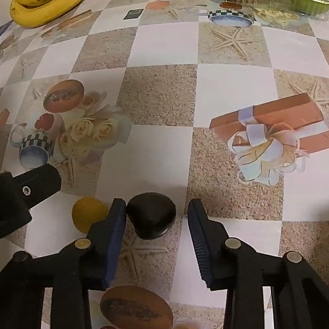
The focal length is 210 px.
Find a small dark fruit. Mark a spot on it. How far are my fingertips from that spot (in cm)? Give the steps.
Where the fingertips would meet: pixel (156, 208), depth: about 12.9 cm
Small dark fruit: pixel (152, 215), depth: about 11.4 cm
Forward = object depth - fingertip depth = 11.4 - 12.9 = -1.5 cm
Right of the fingertips: about -0.3 cm
Down from the fingertips: about 0.0 cm
Total distance = sqrt(forward^2 + right^2 + down^2) = sqrt((-1.5)^2 + (-0.3)^2 + 0.0^2) = 1.5 cm
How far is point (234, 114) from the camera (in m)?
0.14
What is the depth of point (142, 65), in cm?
18.2
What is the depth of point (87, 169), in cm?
15.9
